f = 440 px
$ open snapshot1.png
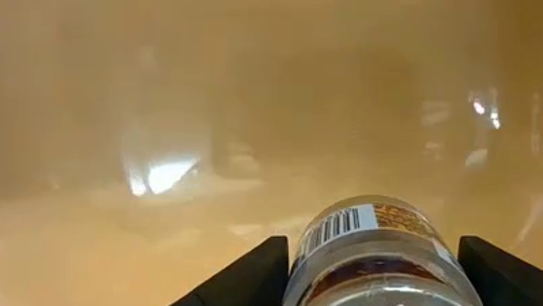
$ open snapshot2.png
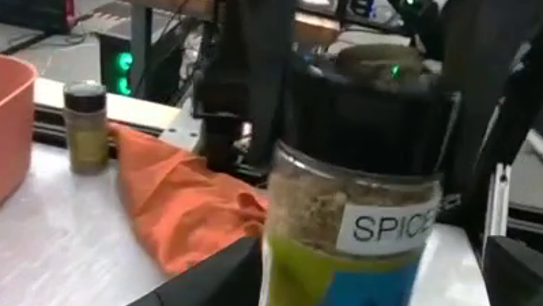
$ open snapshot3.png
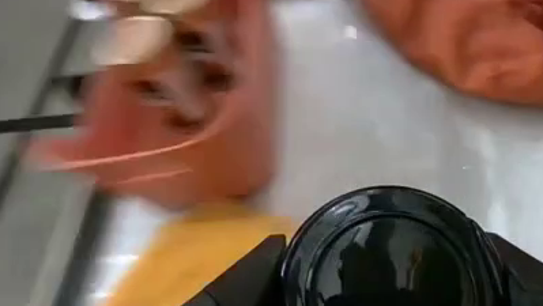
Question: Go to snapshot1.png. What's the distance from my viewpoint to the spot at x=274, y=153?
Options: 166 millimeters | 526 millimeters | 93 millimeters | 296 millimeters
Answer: 166 millimeters

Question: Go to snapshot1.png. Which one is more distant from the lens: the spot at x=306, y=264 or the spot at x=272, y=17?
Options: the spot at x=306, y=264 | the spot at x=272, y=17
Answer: the spot at x=272, y=17

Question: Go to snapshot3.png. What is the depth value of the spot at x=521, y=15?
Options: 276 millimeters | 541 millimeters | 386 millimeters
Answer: 386 millimeters

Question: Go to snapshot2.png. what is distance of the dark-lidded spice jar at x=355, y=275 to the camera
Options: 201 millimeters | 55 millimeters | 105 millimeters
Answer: 105 millimeters

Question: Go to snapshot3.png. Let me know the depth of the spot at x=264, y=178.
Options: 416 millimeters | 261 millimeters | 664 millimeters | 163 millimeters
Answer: 416 millimeters

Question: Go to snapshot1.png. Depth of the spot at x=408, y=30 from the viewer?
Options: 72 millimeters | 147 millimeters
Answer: 147 millimeters

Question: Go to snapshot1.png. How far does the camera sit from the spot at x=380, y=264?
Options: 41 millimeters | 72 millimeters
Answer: 72 millimeters

